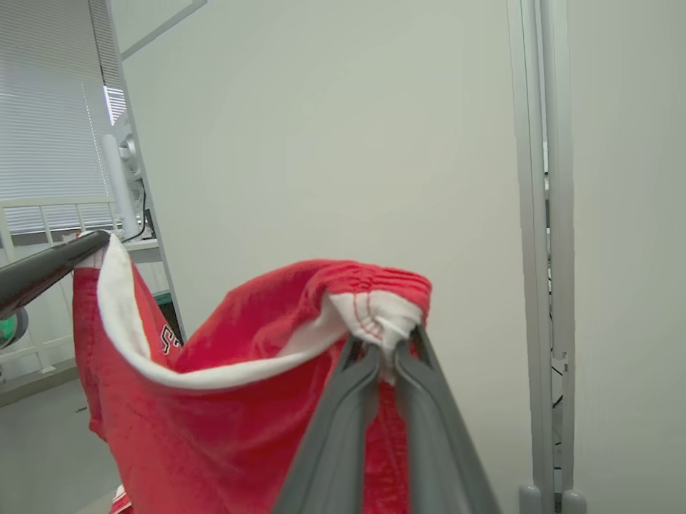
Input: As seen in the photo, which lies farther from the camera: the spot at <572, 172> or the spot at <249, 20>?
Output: The spot at <249, 20> is more distant.
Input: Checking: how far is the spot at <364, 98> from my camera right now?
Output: I'd estimate 61.3 centimetres.
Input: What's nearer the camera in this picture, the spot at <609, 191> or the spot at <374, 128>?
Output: The spot at <609, 191> is closest.
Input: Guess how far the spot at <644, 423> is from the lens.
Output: Maybe 43.9 centimetres.
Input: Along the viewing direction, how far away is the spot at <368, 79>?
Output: Depth: 59.4 centimetres.
